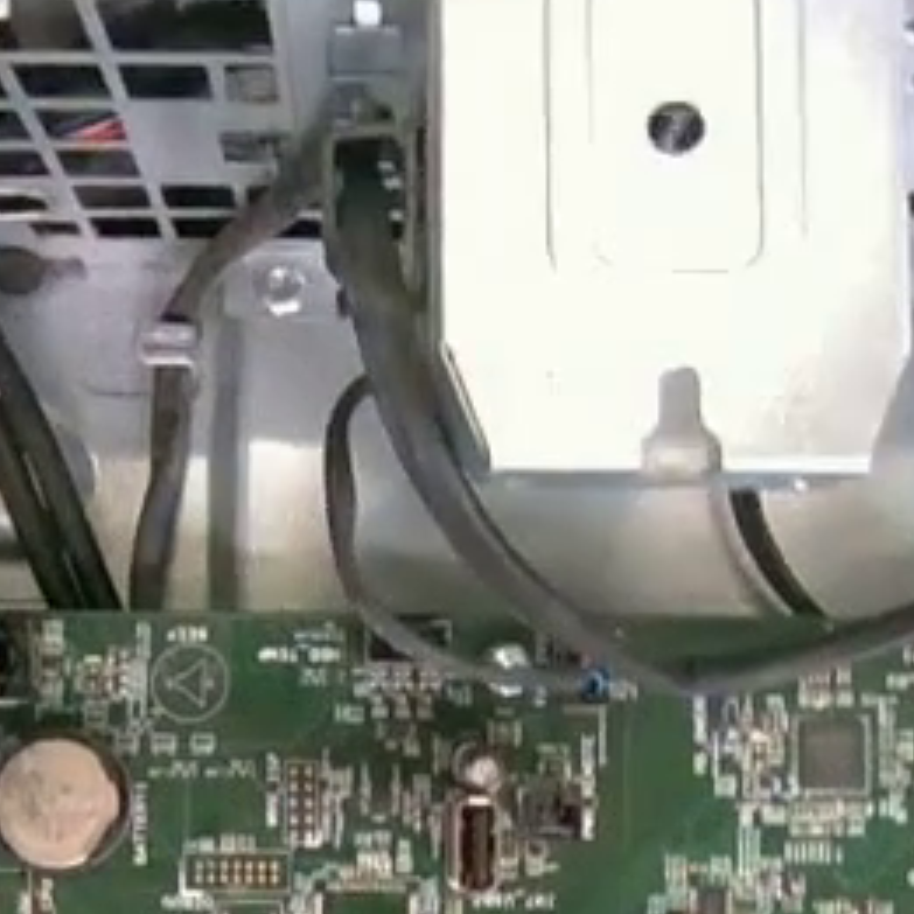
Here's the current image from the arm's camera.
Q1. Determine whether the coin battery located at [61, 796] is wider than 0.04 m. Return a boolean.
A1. false

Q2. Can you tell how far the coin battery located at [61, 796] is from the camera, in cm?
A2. It's roughly 21.5 cm from the lens.

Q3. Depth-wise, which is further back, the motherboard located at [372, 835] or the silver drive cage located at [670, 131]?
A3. The motherboard is more distant.

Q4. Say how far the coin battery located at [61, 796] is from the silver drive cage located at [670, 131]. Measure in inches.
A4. About 5.1 in apart.

